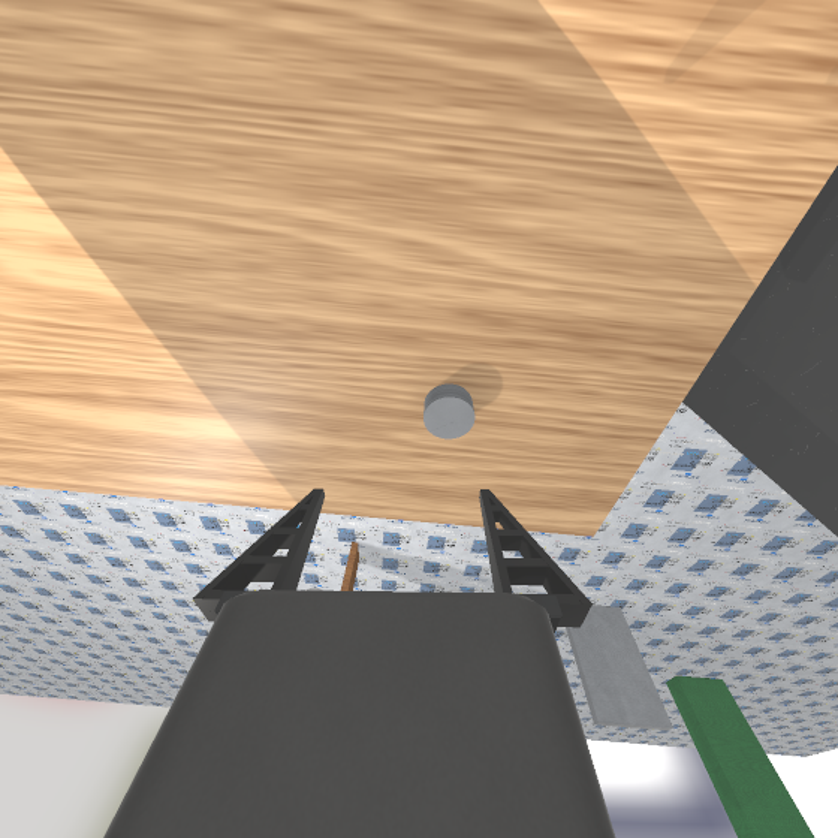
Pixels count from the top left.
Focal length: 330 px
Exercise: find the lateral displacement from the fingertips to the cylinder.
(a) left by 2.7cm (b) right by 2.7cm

b

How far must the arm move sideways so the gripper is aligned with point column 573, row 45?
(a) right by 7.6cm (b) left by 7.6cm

a

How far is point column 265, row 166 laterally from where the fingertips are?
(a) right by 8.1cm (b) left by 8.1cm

b

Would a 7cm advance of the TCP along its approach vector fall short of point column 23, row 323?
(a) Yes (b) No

a

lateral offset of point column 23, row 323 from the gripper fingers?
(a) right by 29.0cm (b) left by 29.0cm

b

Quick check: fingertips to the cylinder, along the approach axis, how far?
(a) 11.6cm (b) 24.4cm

a

